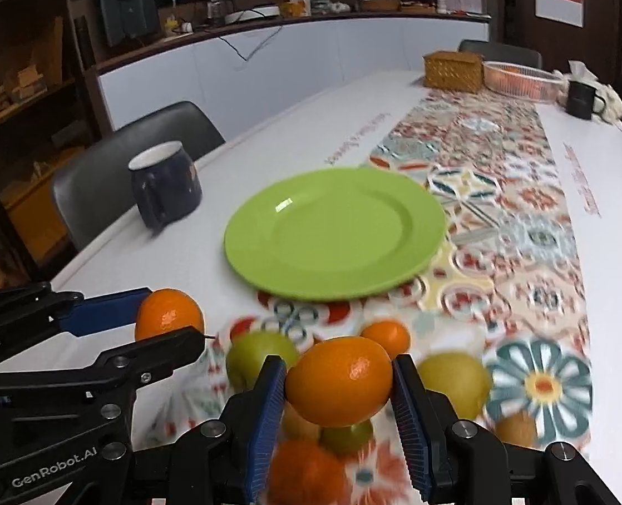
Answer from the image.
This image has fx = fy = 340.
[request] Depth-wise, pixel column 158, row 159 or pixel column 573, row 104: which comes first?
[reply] Looks like pixel column 158, row 159.
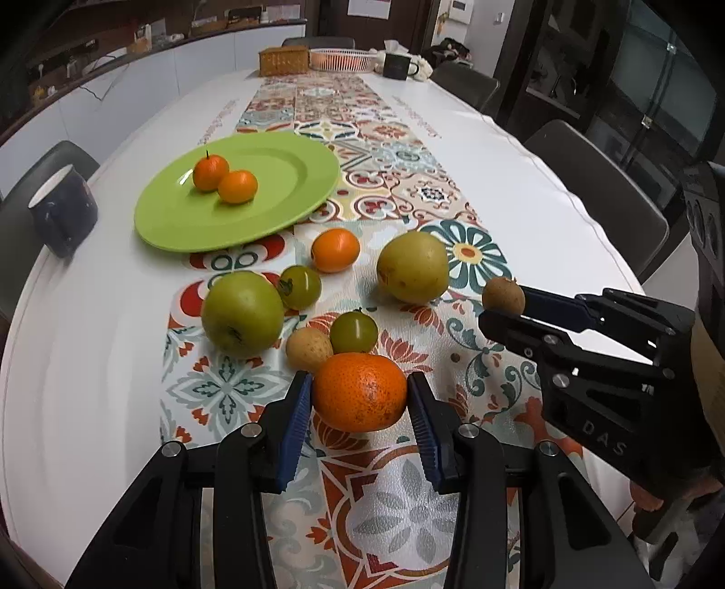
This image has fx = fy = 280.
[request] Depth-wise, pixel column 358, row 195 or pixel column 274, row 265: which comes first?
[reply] Looks like pixel column 274, row 265.
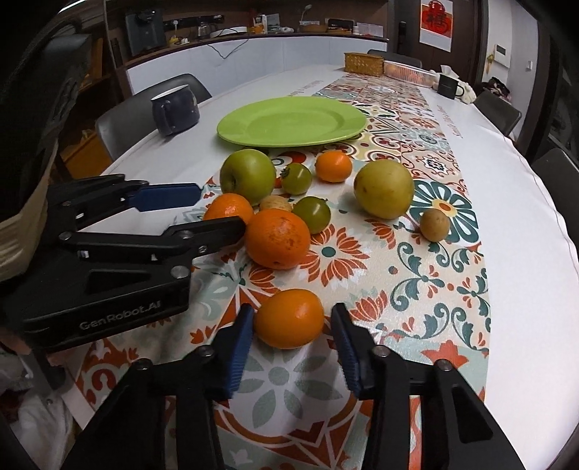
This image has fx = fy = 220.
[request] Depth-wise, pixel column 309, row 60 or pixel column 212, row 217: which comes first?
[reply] Looks like pixel column 212, row 217.
